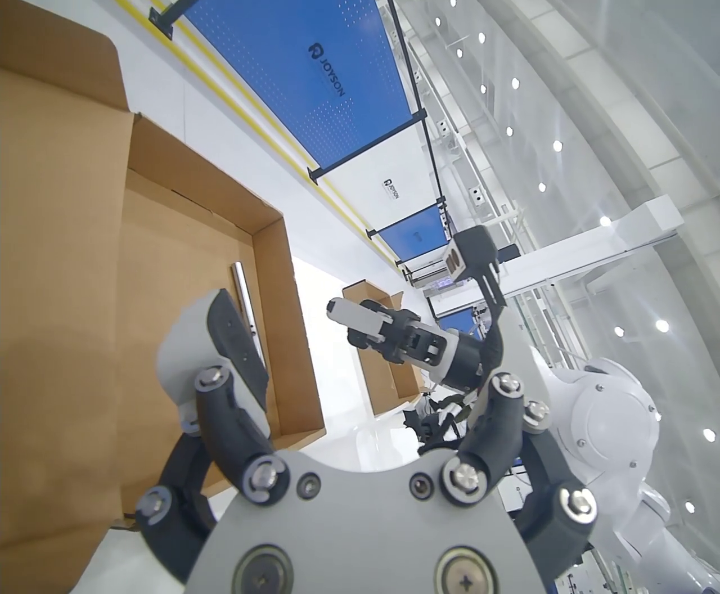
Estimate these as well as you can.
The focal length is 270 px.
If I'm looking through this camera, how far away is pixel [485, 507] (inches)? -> 2.1 in
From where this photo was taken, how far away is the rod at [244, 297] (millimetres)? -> 357 mm
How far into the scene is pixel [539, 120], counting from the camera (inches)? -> 163.2 in
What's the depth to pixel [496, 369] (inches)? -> 3.6 in
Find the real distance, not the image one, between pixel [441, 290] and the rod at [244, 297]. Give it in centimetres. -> 494.4 cm
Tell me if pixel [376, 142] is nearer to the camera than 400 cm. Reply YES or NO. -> YES
